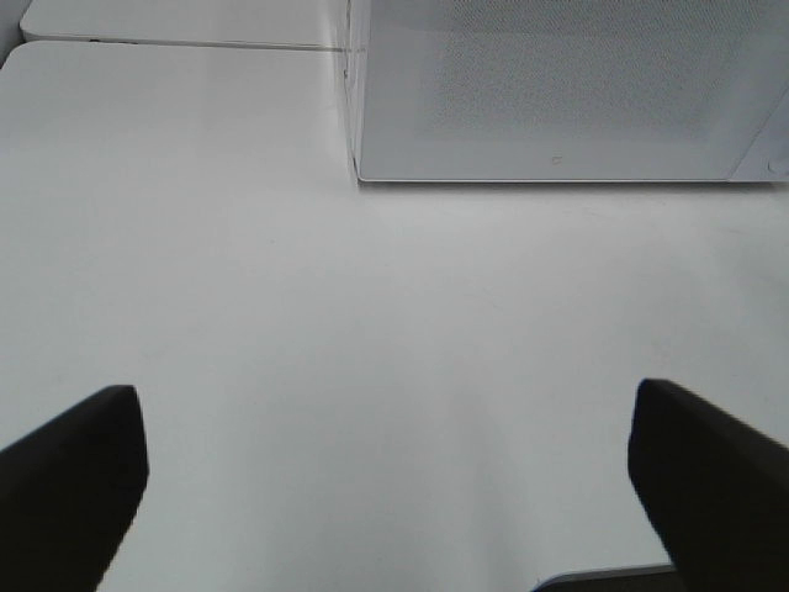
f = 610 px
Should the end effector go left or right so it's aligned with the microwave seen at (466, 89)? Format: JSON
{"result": "right"}

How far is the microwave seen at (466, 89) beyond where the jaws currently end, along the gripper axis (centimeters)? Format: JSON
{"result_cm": 37.9}

